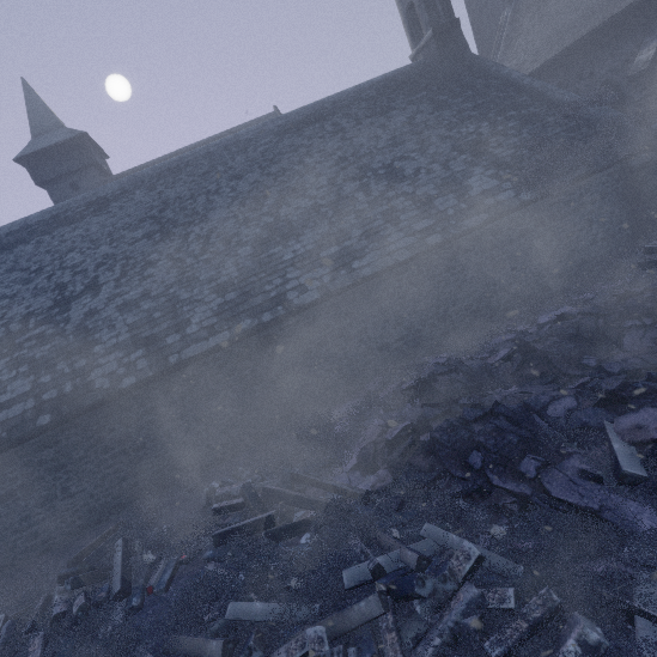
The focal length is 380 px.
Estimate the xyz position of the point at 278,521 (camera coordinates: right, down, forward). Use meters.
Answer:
(-0.85, 3.23, 6.37)

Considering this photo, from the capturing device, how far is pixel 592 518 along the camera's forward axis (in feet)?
13.9

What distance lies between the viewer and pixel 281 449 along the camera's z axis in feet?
27.9

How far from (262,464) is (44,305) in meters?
8.12

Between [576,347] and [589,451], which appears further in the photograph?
[576,347]

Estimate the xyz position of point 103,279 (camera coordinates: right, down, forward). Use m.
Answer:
(-6.68, -1.46, 11.13)

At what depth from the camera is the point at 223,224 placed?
463 inches

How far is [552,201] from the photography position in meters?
11.1

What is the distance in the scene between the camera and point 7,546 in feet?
28.9

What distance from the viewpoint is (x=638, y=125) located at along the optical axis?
11.2 meters

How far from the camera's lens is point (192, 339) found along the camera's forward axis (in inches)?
371

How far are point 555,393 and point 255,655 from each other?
18.2ft

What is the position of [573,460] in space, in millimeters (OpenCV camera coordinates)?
(3102, 1669, 4962)

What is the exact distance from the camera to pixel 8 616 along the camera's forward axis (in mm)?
6618

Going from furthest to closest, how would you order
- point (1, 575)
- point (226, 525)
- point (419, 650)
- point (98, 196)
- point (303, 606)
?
point (98, 196) > point (1, 575) > point (226, 525) > point (303, 606) > point (419, 650)

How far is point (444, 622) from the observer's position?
12.1ft

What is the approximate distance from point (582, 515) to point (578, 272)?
946 cm

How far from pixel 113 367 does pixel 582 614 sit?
9.63 meters

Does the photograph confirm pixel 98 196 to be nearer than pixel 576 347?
No

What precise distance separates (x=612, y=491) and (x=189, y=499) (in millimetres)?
8052

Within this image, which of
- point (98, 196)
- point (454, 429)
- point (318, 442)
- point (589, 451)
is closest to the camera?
point (589, 451)

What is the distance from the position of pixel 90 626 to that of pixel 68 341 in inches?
265

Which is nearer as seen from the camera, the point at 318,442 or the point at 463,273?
the point at 318,442
